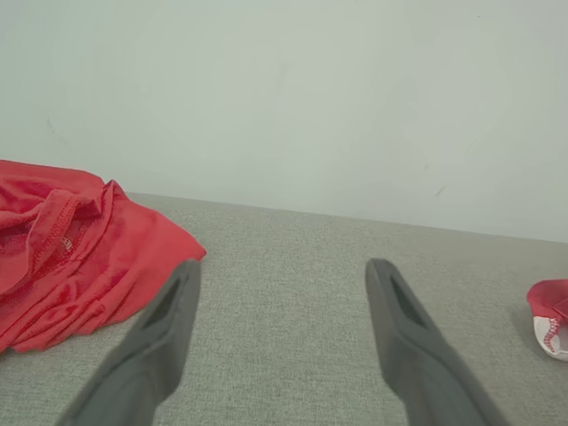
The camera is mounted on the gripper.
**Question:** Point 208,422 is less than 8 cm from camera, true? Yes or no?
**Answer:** No

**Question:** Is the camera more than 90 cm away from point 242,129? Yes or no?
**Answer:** No

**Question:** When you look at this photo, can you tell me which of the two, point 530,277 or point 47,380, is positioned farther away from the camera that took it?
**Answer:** Point 530,277

